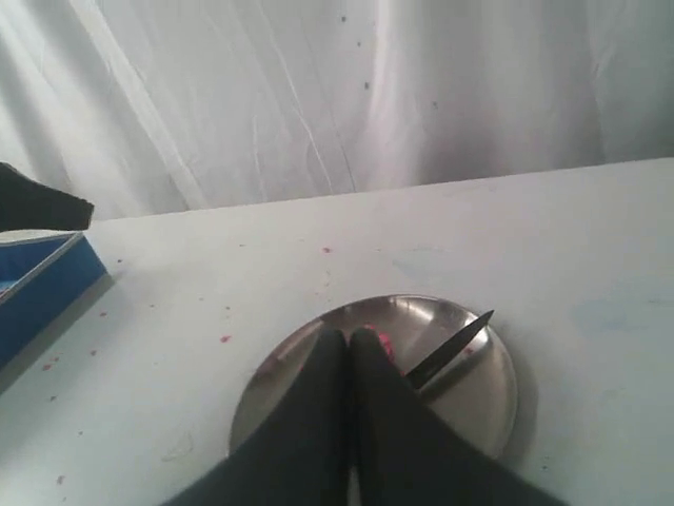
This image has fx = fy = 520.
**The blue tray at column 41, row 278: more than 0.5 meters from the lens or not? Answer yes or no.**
Yes

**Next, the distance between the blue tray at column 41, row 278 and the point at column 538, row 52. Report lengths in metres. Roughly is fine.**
~0.76 meters

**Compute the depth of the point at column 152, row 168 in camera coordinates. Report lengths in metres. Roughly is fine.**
~1.17 meters

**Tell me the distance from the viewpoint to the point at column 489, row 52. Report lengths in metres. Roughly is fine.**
~0.71 meters

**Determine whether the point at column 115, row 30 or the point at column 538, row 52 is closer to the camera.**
The point at column 538, row 52

